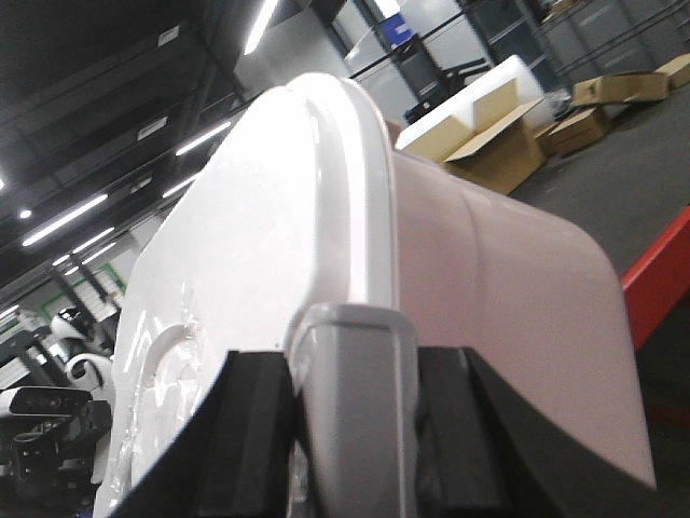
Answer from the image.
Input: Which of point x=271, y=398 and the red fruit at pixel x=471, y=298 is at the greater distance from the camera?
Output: Not in view.
